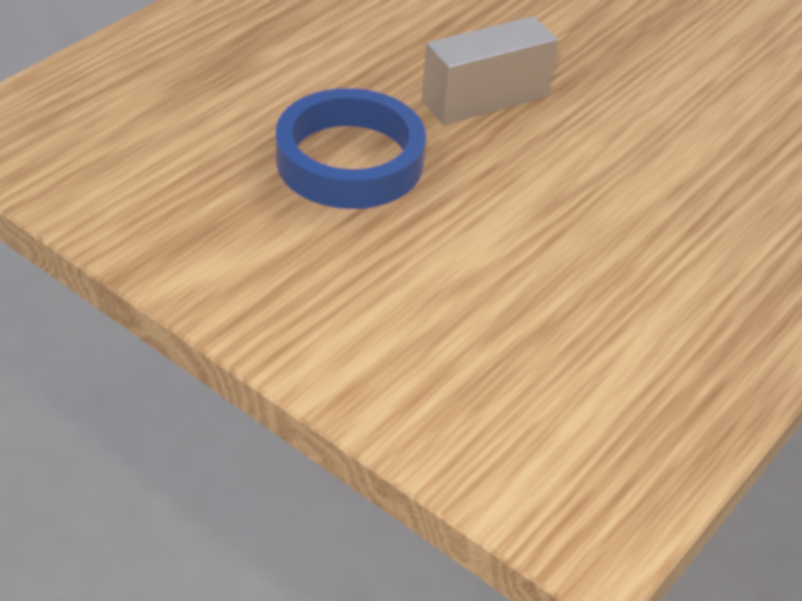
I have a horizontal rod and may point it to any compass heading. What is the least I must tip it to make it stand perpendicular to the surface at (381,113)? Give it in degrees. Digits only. 0
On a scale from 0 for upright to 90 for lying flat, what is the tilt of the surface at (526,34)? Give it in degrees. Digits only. 90
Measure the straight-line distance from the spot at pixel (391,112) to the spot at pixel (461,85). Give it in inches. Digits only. 2.1
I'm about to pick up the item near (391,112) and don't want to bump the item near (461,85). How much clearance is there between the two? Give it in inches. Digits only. 1.1
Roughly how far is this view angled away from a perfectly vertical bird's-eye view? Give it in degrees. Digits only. 46
